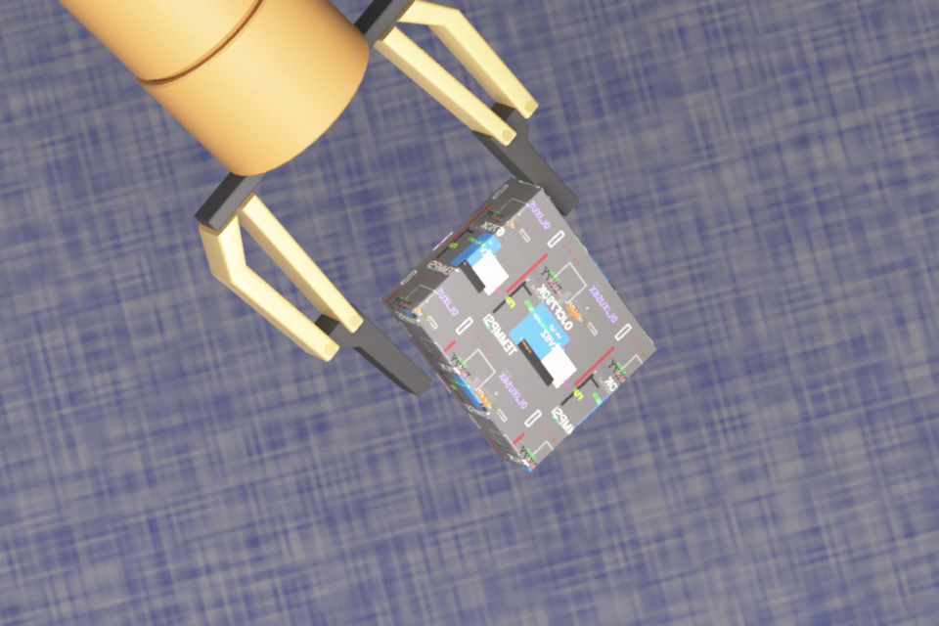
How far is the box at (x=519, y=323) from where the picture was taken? About 1.68 metres
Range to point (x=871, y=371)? About 1.99 metres
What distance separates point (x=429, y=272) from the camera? About 1.67 metres
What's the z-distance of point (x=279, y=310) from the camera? About 1.63 metres
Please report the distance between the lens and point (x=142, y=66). About 1.58 metres
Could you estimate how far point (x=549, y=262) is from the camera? About 1.68 metres
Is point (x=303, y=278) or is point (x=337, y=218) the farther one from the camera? Point (x=337, y=218)
